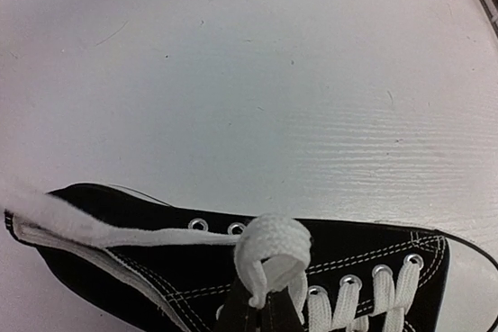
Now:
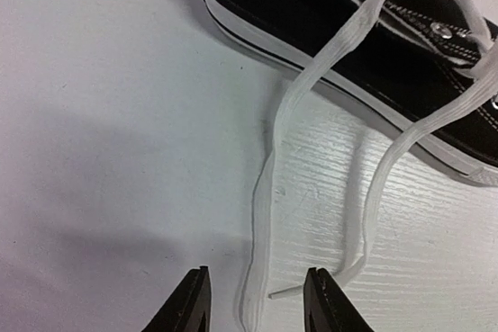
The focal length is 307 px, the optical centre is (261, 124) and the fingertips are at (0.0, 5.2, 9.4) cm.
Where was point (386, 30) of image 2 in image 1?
[170, 320]
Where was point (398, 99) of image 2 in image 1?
out of view
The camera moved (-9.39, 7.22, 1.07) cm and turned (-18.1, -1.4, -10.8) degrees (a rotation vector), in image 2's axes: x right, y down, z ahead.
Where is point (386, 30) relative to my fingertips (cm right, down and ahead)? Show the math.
In image 1: (170, 320)
Lens distortion: too large to triangulate
Depth ≈ 10.8 cm
Right of the camera ≈ 4.8 cm
Down from the camera ≈ -3.7 cm
From the fingertips = (right, down, depth) - fingertips = (4.8, -3.7, 10.8) - (0.0, 5.2, 9.4) = (4.8, -8.9, 1.4) cm
Between the fingers? no
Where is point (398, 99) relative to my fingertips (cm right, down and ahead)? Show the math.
In image 1: out of view, so can't triangulate
Depth ≈ 12.5 cm
Right of the camera ≈ 6.0 cm
Down from the camera ≈ -1.1 cm
From the fingertips = (right, down, depth) - fingertips = (6.0, -1.1, 12.5) - (0.0, 5.2, 9.4) = (6.0, -6.3, 3.1) cm
Between the fingers? no
